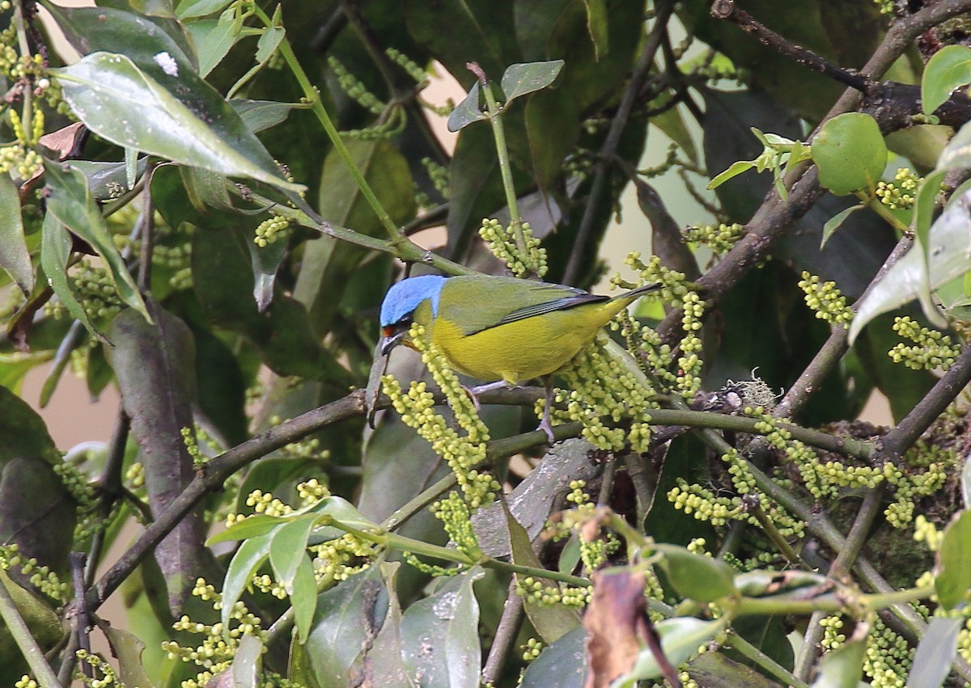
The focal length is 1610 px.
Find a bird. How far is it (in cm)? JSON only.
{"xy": [499, 325], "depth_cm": 67.8}
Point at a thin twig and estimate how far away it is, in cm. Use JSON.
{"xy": [81, 609], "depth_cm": 54.5}
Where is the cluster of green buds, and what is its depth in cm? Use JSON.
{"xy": [438, 424], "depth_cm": 48.6}
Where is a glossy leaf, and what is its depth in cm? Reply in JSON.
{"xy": [163, 432], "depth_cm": 61.4}
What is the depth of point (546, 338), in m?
0.616
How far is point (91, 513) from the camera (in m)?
0.637
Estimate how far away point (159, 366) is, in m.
0.627
